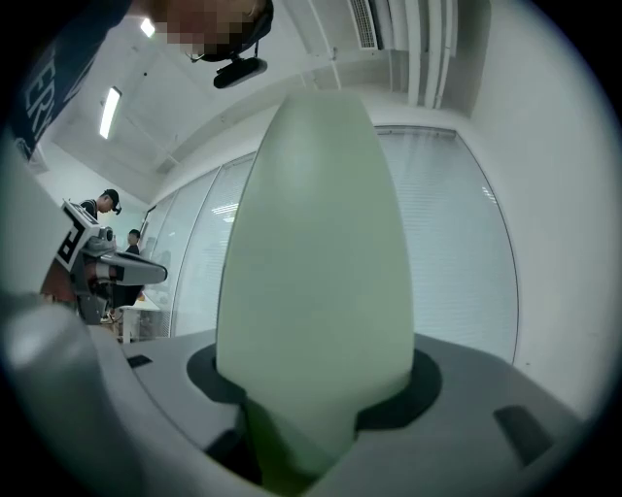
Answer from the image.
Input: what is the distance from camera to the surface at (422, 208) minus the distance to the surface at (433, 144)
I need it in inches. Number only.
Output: -3.9
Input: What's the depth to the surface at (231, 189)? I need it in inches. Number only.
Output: 42.8
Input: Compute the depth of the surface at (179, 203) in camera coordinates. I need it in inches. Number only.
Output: 57.0
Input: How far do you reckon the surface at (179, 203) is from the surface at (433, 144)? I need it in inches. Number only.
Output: 103.2
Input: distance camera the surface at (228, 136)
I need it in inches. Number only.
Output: 66.8
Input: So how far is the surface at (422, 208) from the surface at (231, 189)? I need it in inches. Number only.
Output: 52.2
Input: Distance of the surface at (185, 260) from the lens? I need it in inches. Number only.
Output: 38.5
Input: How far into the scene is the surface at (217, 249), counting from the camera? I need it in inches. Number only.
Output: 35.0
